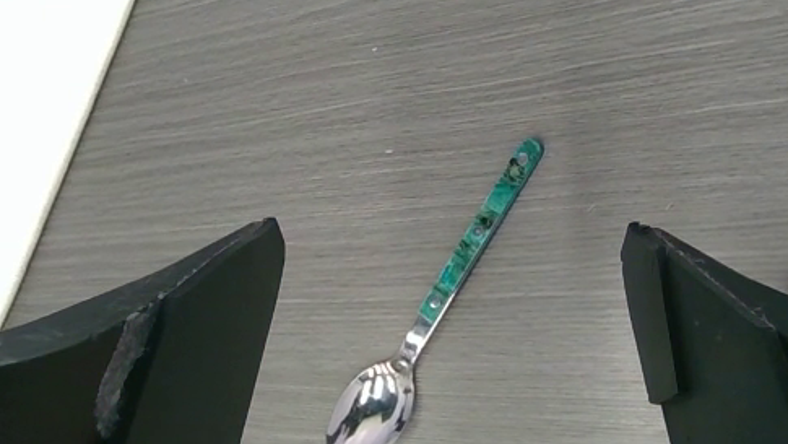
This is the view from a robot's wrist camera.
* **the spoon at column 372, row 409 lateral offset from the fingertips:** left 47 millimeters
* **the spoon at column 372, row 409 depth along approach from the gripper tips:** 37 millimeters
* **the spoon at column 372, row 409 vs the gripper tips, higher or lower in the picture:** lower
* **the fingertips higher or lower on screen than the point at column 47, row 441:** higher
